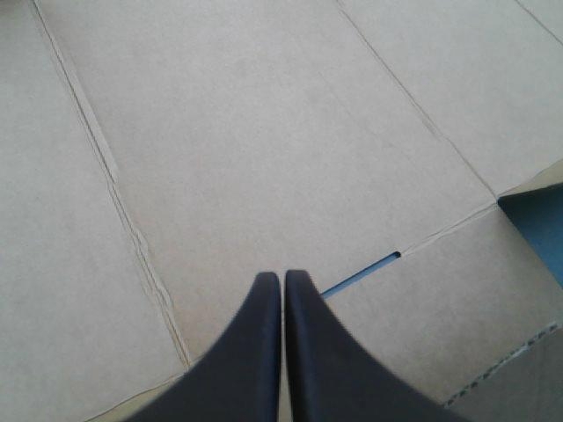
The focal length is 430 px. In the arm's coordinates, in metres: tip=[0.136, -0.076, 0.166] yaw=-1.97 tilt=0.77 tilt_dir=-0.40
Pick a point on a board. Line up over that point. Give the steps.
Board: pixel (264, 132)
Going straight down, the gripper lands at: (283, 336)
Error right in the image ≈ -0.009 m
Error up in the image ≈ 0.116 m
Image right, in the arm's axes = (cos(yaw), sin(yaw)) = (cos(-1.97), sin(-1.97)) = (-0.389, -0.921)
Image up, in the arm's axes = (-sin(yaw), cos(yaw)) = (0.921, -0.389)
Move = error right × image right + error up × image up = -0.009 × (-0.389, -0.921) + 0.116 × (0.921, -0.389) = (0.110, -0.037) m
New position = tip + move = (0.136, -0.076) + (0.110, -0.037) = (0.246, -0.113) m
Distance to move = √(0.110² + (-0.037)²) = 0.116 m
Lined up already (within 0.02 m)? 0.116 ≥ 0.02, so no
